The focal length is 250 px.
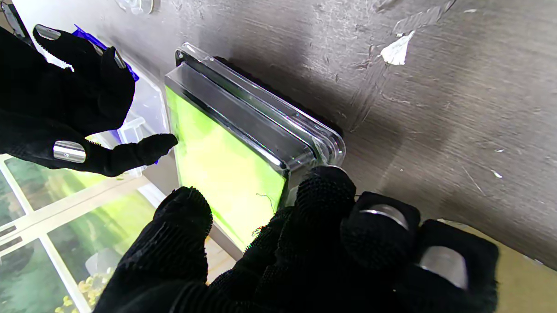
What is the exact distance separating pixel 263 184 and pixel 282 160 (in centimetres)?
4.9

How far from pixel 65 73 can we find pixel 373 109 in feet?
0.749

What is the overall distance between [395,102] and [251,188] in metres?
0.114

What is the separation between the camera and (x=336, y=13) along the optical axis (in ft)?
0.446

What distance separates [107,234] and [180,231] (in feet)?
1.419

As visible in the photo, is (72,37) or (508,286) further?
(72,37)

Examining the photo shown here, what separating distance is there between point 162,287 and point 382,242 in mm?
72

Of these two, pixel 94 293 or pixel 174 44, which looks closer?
pixel 174 44

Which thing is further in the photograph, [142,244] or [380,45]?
[380,45]

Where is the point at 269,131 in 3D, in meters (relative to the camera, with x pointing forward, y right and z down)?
(0.145, -0.005, -0.014)

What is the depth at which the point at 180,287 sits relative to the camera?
0.239ft

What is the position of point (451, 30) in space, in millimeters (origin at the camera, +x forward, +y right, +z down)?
(110, 72, -53)

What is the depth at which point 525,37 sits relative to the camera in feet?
0.318

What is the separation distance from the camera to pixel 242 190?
20.4 cm

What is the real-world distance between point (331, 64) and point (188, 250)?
125mm

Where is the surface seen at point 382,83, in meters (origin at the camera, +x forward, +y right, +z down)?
(0.138, 0.055, -0.039)

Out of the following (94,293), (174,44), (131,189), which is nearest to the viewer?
(174,44)

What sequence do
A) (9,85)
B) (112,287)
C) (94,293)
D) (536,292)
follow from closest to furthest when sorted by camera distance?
1. (112,287)
2. (536,292)
3. (9,85)
4. (94,293)

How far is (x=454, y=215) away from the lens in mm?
148

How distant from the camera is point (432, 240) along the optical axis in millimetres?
86

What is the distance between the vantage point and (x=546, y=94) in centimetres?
10.1

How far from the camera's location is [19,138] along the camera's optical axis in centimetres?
12.8

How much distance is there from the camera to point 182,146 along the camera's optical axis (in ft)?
0.694
